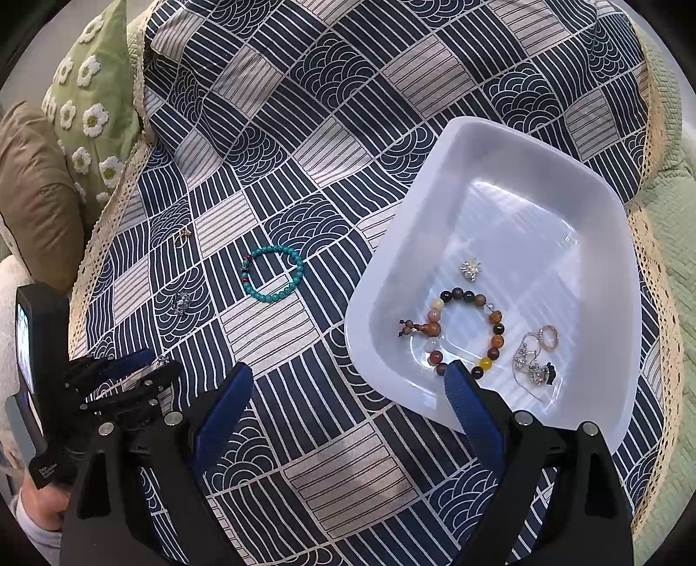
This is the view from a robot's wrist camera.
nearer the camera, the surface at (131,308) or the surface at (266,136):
the surface at (131,308)
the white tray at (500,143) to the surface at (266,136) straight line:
27.6 cm
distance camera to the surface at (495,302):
20.1 cm
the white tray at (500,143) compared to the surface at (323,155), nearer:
the white tray at (500,143)
